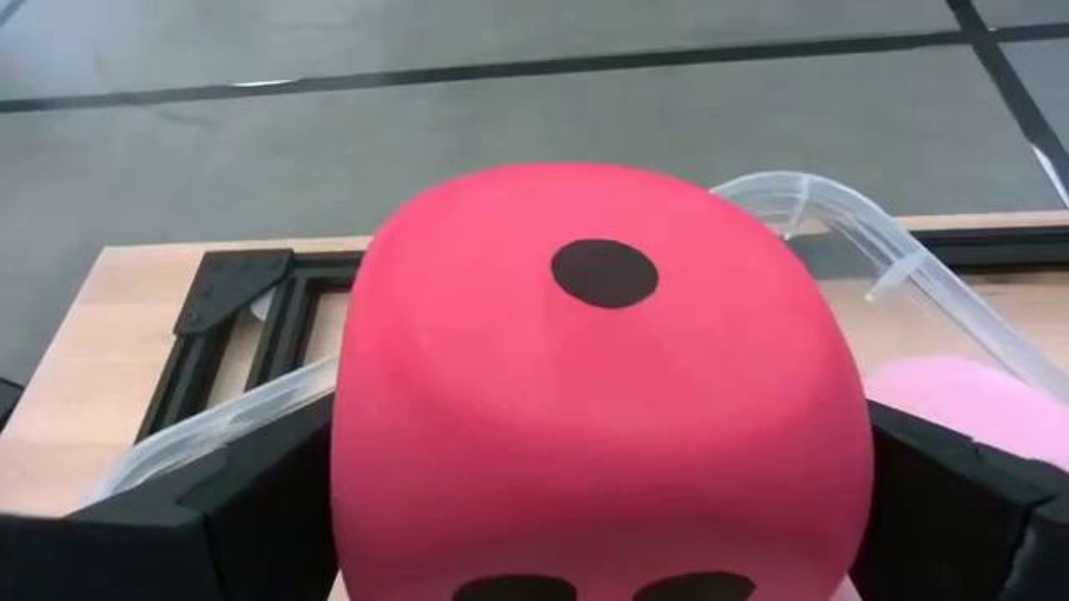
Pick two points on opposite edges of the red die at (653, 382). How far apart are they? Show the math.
Real span ≈ 7.8 cm
Edge pixels: (338, 382), (859, 382)
Span in the image = 859 - 338 = 521 px
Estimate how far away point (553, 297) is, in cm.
7.8
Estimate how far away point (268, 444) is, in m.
0.074
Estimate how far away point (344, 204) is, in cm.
156.5
